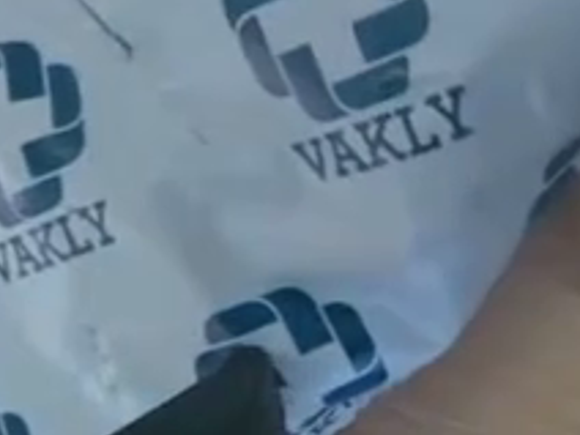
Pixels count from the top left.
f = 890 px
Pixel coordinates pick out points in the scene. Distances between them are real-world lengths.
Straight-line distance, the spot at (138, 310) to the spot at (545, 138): 53 mm.
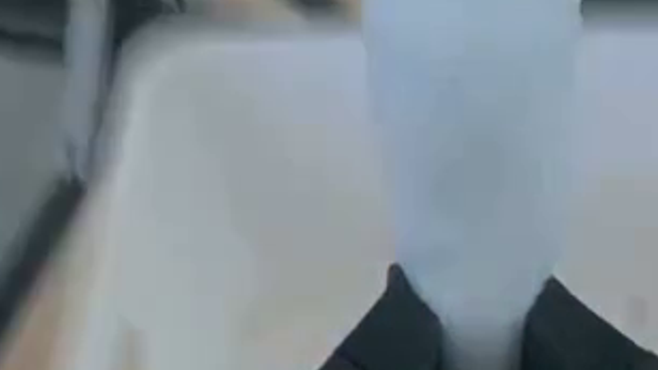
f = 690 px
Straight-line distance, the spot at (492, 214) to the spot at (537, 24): 23 mm.
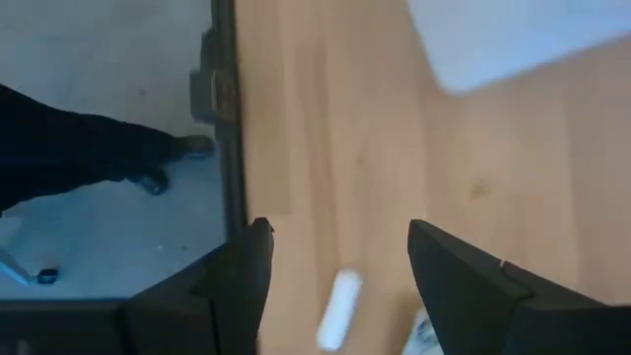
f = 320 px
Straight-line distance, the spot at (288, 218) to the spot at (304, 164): 62 mm.
